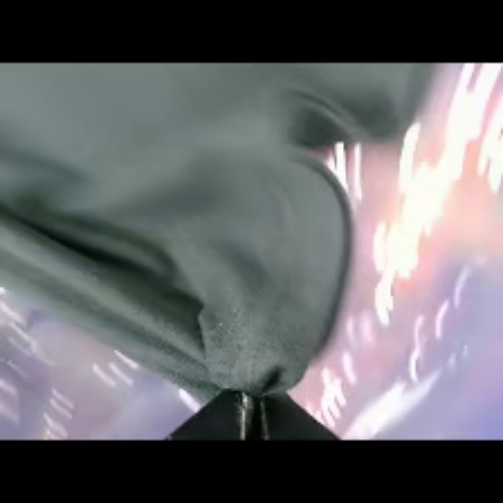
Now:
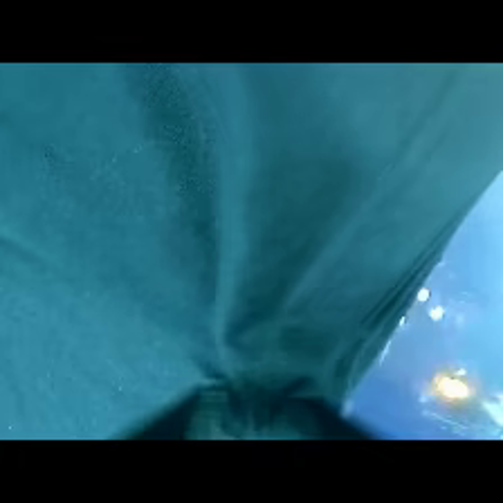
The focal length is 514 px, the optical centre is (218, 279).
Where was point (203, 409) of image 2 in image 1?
on the gripper
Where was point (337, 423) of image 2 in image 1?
on the gripper
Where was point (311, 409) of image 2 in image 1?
on the gripper
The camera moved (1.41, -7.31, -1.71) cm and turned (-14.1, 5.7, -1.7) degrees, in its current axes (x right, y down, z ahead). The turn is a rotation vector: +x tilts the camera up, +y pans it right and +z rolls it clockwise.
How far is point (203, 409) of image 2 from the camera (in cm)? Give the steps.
In image 1: it moves with the camera, so can't triangulate
Depth ≈ 13.2 cm
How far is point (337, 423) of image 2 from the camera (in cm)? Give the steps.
In image 1: it moves with the camera, so can't triangulate
Depth ≈ 12.3 cm
